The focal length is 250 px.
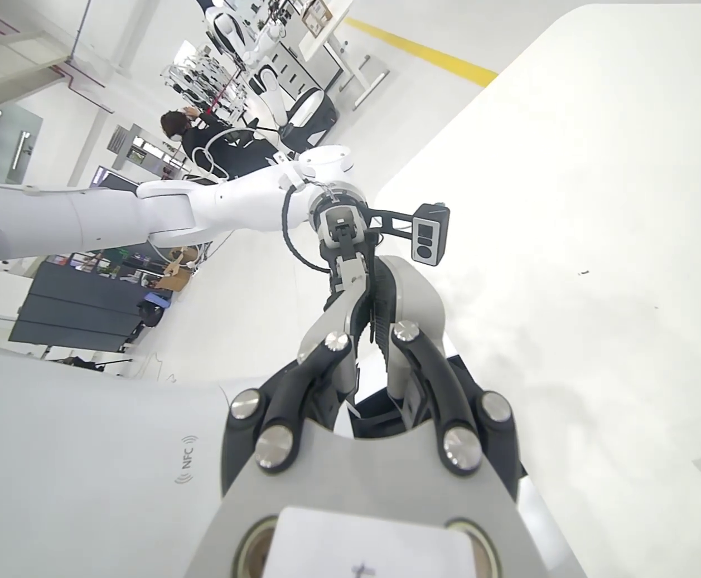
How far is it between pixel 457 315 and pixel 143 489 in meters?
0.418

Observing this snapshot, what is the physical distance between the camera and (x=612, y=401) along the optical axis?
0.879ft

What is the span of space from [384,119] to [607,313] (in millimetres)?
2342

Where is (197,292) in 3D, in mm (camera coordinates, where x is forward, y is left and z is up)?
(3740, 2133, -30)

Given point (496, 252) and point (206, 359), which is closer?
point (496, 252)

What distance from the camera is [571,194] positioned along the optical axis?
349mm

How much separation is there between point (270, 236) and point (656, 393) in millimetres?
2878

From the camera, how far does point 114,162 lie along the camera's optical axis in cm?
463.1

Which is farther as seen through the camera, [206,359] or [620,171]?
[206,359]

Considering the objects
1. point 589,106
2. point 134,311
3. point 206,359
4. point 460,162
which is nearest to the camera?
point 589,106

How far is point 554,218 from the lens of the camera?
0.358 meters

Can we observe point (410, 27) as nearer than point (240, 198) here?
No

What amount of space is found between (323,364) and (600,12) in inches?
31.47

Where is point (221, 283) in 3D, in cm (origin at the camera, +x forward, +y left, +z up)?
(325.8, 159.0, 9.0)

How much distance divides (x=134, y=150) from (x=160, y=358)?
12.501ft

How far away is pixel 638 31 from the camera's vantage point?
340mm

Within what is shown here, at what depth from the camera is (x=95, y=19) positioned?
4188 millimetres

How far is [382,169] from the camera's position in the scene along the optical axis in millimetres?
1868

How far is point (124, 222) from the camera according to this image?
40.3cm

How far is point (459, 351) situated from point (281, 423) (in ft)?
1.295

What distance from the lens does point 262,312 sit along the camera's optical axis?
2298mm

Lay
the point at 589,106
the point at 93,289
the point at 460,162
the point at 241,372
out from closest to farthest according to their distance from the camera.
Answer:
the point at 589,106 → the point at 460,162 → the point at 241,372 → the point at 93,289

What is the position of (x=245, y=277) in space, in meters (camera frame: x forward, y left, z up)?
(2.818, 1.124, 0.145)
